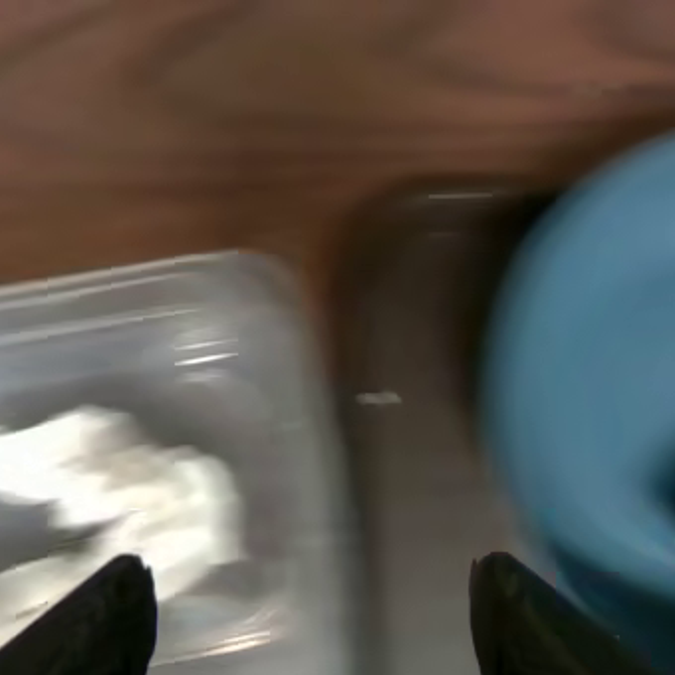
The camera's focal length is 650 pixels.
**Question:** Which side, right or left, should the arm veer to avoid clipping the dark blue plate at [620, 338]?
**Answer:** Left.

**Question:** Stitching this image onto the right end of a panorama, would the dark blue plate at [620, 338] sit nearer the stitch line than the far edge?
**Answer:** No.

